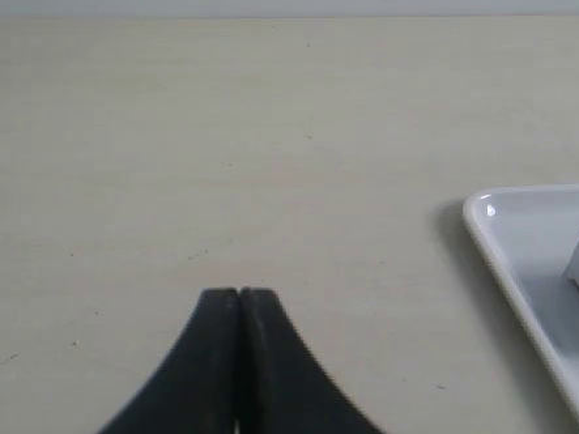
Q1. depth of pixel (12, 428)
Give it in mm. A rough figure will do. Reply in plain English.
A1. The image puts pixel (12, 428) at a depth of 288mm.

Q2. how far apart pixel (481, 80) and pixel (494, 367)
Give it in mm. A rough figure will do. Reply in plain English.
A2. The distance from pixel (481, 80) to pixel (494, 367) is 313mm.

Q3. Distance of pixel (299, 0) from the lens? Give it in mm. A rough figure will do. Reply in plain English.
A3. Pixel (299, 0) is at a depth of 652mm.

Q4. From the camera, how far is pixel (499, 249)? Give it in mm. A rough figure will do. Reply in plain English.
A4. The z-distance from the camera to pixel (499, 249) is 399mm.

Q5. Which of pixel (140, 194) and pixel (481, 80) is at the front, depth-wise? Reply in plain English.
A5. Between pixel (140, 194) and pixel (481, 80), the one that comes first in depth is pixel (140, 194).

Q6. Please determine how far apart pixel (140, 194) and pixel (499, 249) are. Give it in mm. A rough figure will do. Reply in plain English.
A6. Measured point to point, pixel (140, 194) and pixel (499, 249) are 226mm apart.

Q7. Depth reading at pixel (494, 367)? Give it in mm. A rough figure will do. Reply in plain English.
A7. Seen from the camera, pixel (494, 367) lies at a depth of 332mm.

Q8. Estimate the distance from the camera to pixel (128, 361). Give it in mm. A rough figure will do. Reply in plain English.
A8. Looking through the camera, pixel (128, 361) is about 318mm away.

